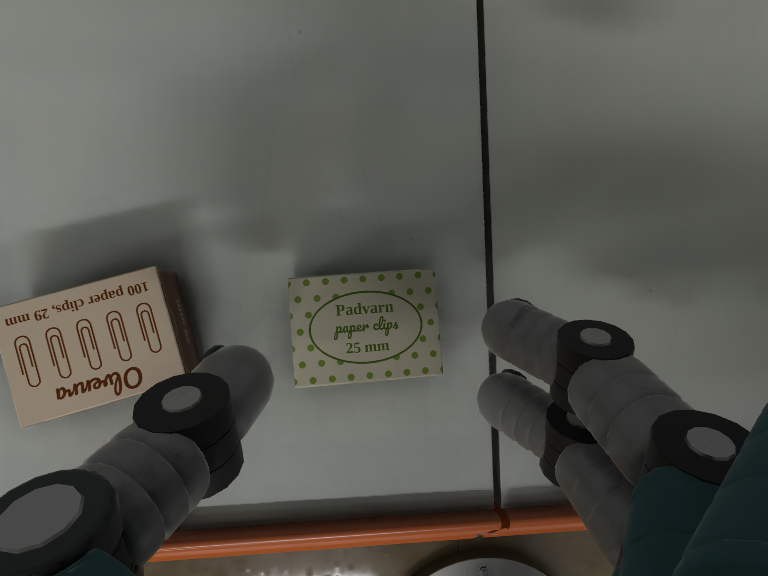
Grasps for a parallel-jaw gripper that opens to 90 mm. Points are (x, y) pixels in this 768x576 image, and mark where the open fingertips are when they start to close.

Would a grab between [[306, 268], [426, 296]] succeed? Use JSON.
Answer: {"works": false, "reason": "too_narrow"}

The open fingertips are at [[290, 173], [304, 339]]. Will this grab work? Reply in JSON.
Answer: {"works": false, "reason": "finger_hits_object"}

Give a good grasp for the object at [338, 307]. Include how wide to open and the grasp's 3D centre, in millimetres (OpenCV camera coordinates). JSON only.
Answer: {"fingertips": [[361, 243], [367, 410]], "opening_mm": 58, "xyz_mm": [-7, 13, 183]}

